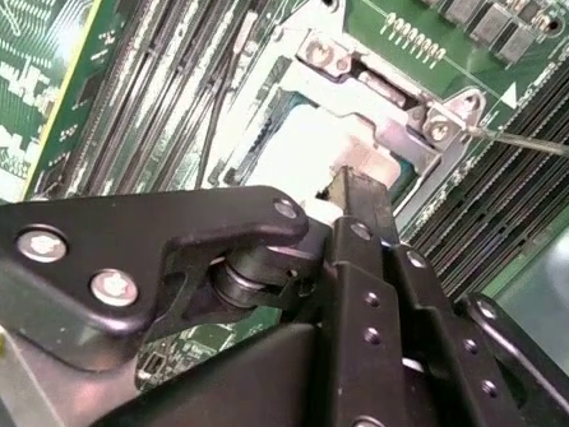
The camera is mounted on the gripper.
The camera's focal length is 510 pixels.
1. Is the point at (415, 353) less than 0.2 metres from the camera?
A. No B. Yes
B
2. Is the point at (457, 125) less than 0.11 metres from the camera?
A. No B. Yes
A
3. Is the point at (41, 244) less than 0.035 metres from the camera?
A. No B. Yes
A
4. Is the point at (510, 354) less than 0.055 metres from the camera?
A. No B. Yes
A
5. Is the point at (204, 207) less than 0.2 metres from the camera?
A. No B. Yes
B
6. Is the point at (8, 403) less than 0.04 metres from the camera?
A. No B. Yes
A
